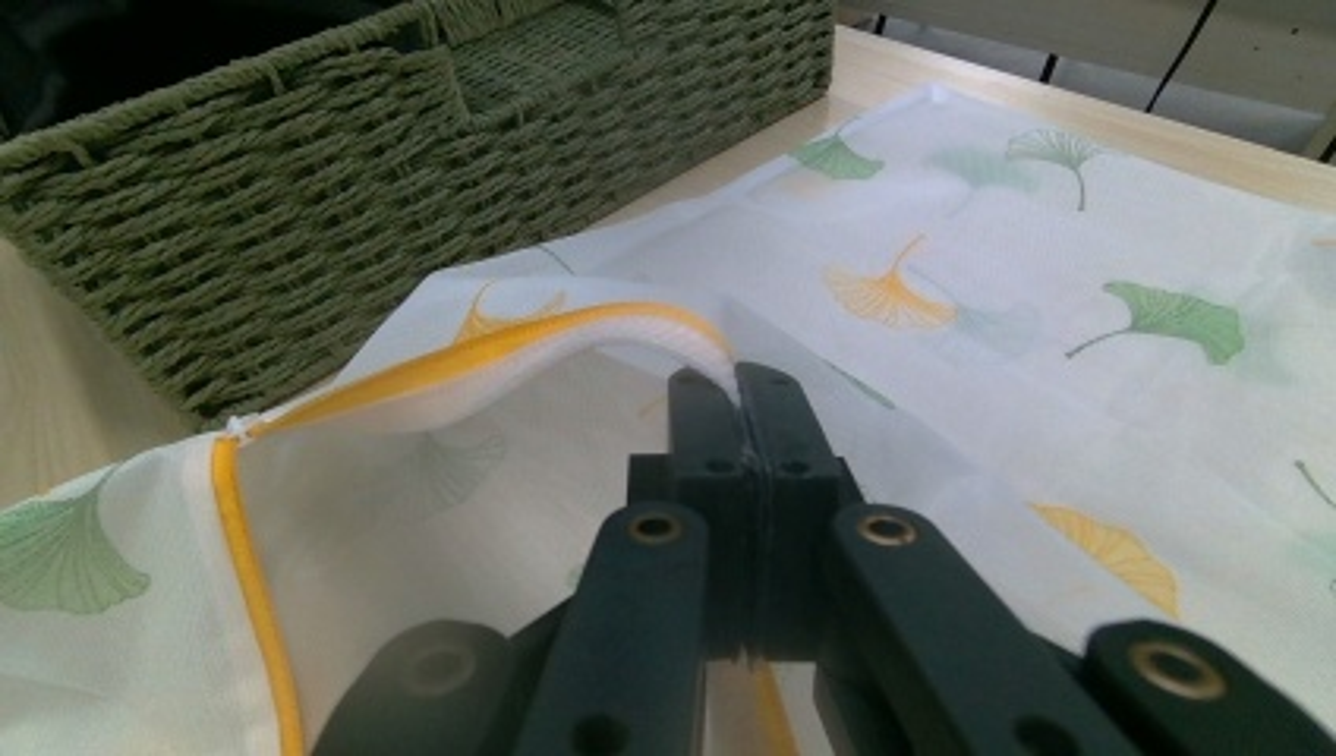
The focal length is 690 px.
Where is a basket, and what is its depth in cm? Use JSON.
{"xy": [237, 209], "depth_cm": 23.0}
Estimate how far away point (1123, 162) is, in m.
0.332
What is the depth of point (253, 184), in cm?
23.1
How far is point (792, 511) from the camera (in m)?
0.080
